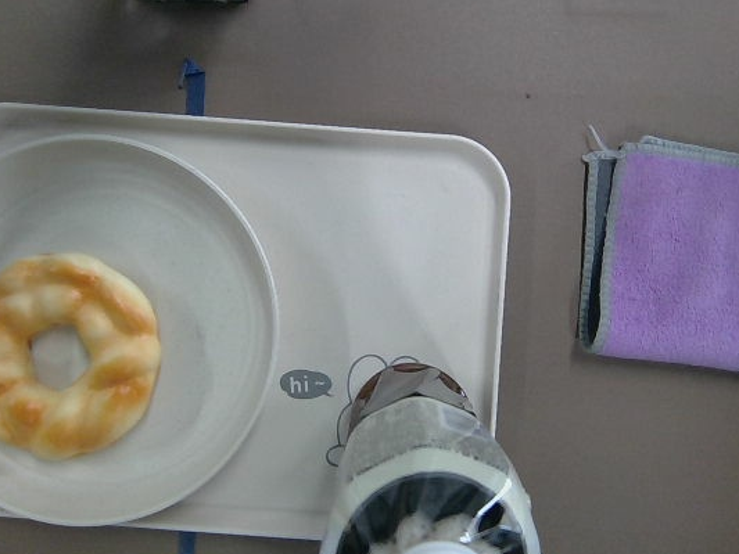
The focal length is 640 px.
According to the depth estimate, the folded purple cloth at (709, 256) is 34.5 centimetres from the camera.
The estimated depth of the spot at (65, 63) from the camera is 35.9 centimetres.
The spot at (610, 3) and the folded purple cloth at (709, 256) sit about 15.2 centimetres from each other.
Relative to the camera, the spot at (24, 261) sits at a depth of 33.2 centimetres.
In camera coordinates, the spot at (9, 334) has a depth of 33.1 centimetres.
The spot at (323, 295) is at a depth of 35.6 centimetres.
